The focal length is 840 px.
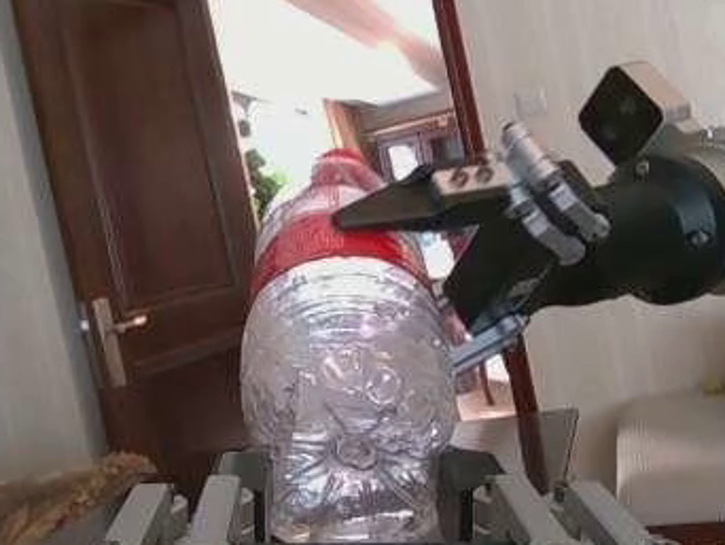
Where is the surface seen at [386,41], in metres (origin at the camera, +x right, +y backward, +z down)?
(0.076, -2.728, -0.750)

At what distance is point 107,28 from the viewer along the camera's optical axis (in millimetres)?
2379

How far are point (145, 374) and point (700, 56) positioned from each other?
1.808m

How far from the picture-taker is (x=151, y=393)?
2.287m

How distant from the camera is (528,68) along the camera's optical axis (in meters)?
2.564

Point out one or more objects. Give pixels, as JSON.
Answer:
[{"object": "bottle", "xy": [346, 363]}]

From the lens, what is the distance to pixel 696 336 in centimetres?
253.1

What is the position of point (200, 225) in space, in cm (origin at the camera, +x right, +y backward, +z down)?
(-51.0, -259.9, -14.6)

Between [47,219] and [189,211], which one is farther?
[189,211]

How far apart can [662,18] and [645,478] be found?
1.299 metres

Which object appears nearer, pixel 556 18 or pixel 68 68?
pixel 68 68

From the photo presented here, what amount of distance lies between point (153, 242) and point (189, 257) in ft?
0.522

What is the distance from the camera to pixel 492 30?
8.460 feet

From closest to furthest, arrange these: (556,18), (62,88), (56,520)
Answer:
(56,520)
(62,88)
(556,18)

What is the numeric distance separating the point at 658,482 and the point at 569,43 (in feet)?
4.204

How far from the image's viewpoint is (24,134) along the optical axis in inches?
86.15

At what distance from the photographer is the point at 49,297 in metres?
2.204

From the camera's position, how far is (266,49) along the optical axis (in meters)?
2.846
